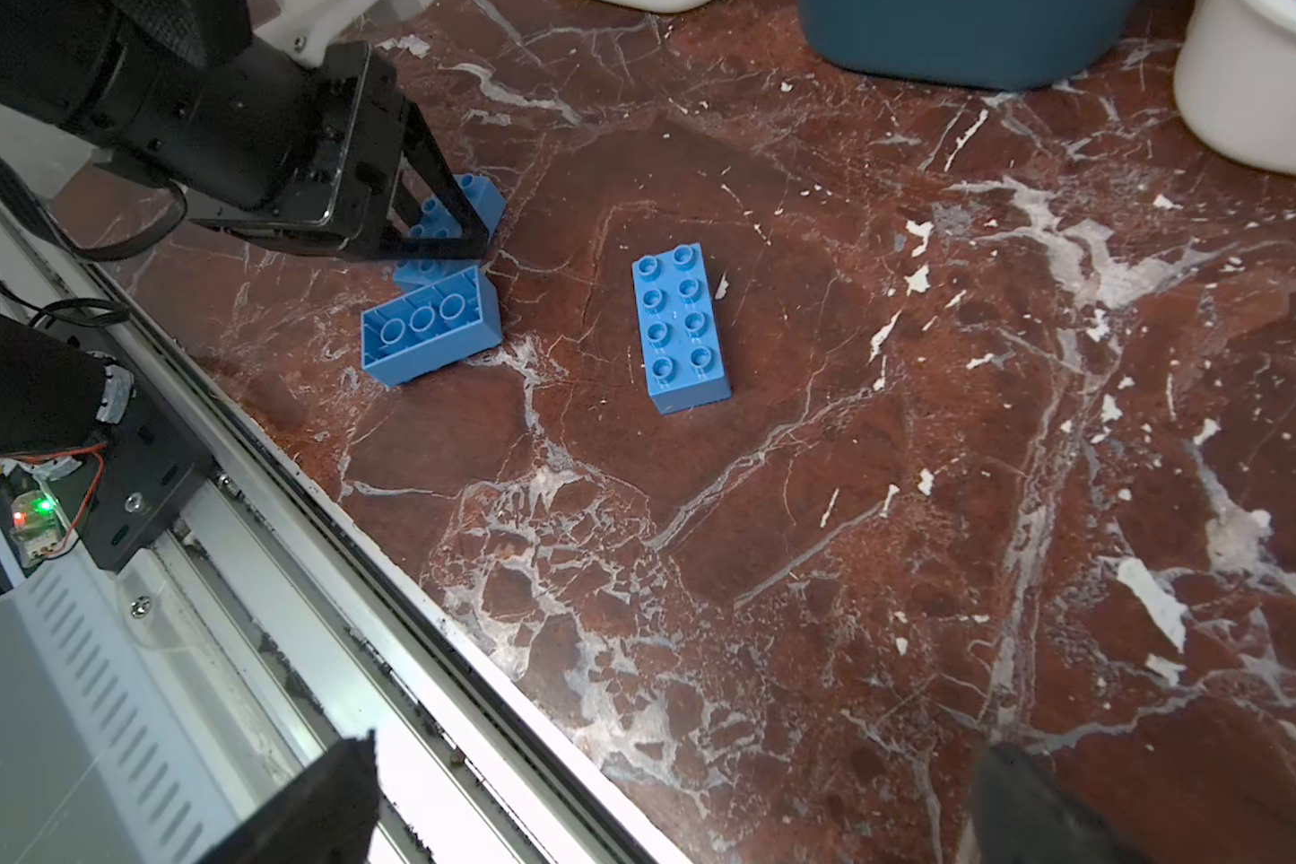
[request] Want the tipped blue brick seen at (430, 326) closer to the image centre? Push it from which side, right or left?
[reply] Left.
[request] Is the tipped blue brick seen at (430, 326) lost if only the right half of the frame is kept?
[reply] Yes.
